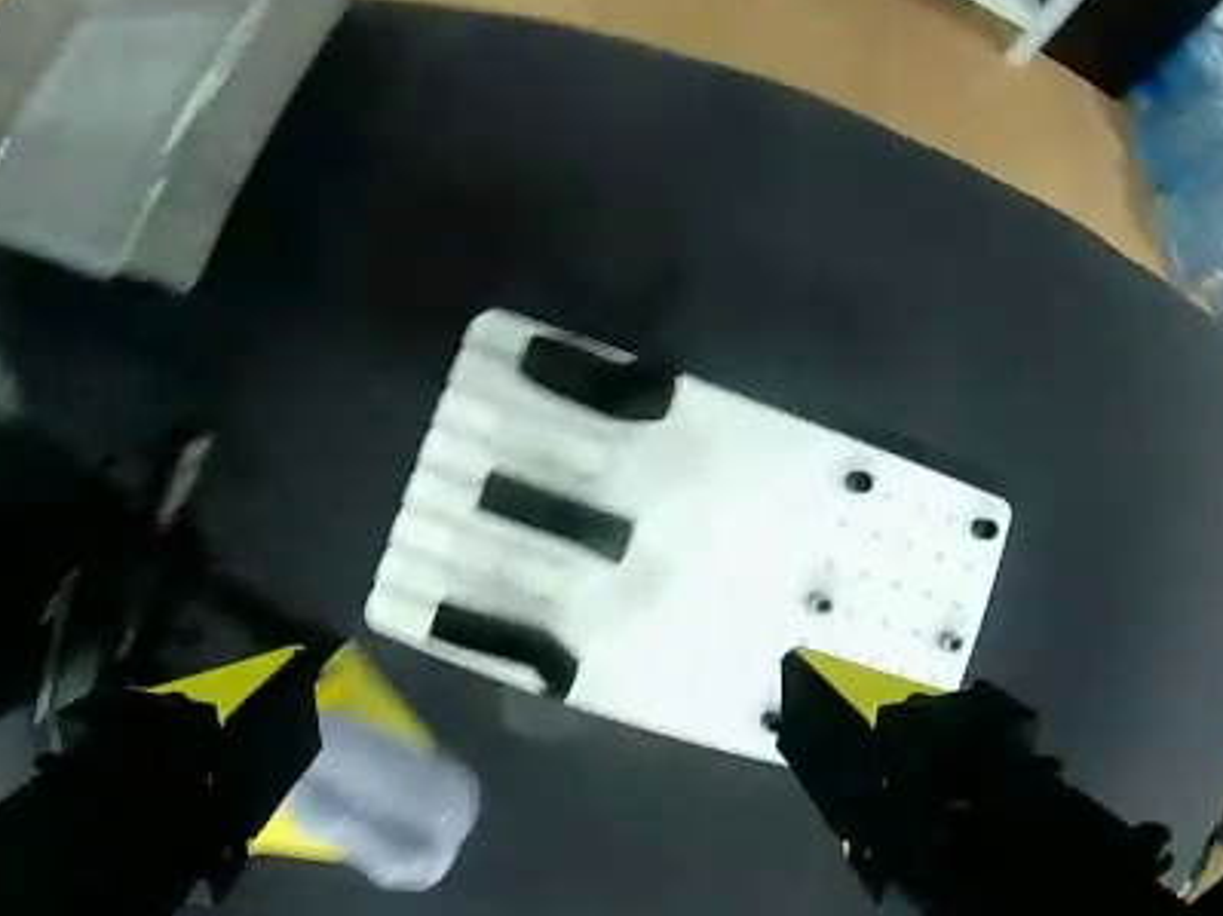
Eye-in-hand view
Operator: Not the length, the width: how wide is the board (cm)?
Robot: 16.3
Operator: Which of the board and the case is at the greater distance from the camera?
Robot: board
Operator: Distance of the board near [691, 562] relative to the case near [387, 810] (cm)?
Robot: 18.7
